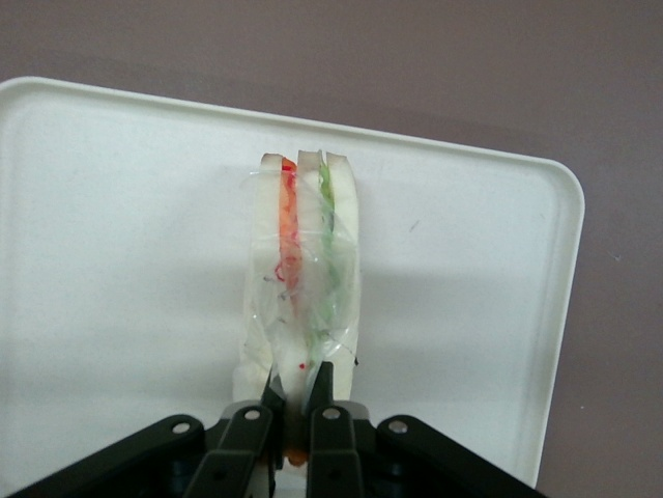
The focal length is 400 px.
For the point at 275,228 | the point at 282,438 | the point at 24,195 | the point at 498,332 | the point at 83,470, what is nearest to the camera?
the point at 83,470

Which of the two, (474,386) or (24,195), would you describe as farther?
(474,386)

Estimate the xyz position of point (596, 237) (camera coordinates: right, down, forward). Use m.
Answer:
(0.190, -0.013, 0.290)

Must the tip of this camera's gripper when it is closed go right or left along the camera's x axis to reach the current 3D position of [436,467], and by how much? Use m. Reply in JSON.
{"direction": "right", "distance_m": 0.036}

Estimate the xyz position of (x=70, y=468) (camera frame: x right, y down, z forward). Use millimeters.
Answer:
(-61, 50, 93)

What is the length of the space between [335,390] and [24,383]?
206mm

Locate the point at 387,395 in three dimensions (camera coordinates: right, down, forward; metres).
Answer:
(0.037, 0.097, 0.276)

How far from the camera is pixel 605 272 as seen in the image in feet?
0.963

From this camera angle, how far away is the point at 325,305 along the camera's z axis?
0.154 meters

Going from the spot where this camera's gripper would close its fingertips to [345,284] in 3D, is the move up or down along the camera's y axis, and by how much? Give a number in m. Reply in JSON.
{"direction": "up", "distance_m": 0.040}

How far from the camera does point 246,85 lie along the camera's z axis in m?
0.243

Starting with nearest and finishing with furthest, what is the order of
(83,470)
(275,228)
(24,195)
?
(83,470) → (275,228) → (24,195)

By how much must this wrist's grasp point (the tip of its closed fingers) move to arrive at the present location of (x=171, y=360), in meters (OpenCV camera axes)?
(-0.090, 0.014, 0.088)

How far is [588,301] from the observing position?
294 mm

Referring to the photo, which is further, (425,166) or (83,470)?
(425,166)

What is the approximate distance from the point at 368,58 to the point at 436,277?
0.149 meters

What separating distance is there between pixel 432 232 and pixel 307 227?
0.134 meters

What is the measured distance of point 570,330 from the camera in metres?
0.294

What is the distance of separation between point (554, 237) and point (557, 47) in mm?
129

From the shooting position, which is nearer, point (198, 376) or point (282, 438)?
point (282, 438)

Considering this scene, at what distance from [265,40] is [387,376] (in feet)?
0.750

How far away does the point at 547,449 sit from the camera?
299 millimetres

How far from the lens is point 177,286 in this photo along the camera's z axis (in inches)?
9.78

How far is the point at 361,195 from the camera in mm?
260

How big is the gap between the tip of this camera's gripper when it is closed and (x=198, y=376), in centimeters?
12.1

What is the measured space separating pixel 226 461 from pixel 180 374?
0.181 m

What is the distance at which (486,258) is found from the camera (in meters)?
0.278
